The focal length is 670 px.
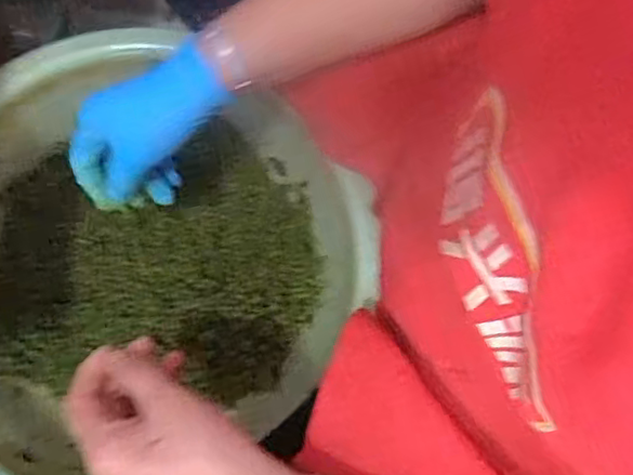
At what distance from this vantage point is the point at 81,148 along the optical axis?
1.466 feet

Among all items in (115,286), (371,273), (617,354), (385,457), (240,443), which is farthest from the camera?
(115,286)

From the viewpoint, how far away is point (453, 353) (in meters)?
0.399

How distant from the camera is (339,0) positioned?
1.261 ft

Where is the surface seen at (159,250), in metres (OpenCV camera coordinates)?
(-0.145, 0.011, 0.612)

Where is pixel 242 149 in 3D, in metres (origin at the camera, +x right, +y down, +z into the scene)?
(-0.072, -0.085, 0.637)

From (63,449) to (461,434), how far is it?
0.325 metres

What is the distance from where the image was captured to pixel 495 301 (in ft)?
0.993

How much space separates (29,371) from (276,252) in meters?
0.240

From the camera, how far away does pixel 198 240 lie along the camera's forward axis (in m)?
0.618

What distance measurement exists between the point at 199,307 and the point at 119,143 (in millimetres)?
197

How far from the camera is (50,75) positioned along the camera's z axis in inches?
21.08

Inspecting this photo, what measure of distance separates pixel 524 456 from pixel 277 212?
0.324 meters

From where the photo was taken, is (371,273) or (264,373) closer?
(371,273)

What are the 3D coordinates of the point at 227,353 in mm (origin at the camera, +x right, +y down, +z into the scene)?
(-79, 100, 596)

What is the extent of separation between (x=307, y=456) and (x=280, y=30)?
9.90 inches

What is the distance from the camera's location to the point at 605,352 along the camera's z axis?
232 mm

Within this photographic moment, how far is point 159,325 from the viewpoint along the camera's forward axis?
58.9 cm

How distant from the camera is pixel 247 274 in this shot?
1.992ft

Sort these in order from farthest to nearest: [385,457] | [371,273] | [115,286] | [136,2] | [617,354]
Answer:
[136,2]
[115,286]
[371,273]
[385,457]
[617,354]

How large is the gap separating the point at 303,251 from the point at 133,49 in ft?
0.766

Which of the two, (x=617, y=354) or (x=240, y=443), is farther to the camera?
(x=240, y=443)

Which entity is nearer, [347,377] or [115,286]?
[347,377]
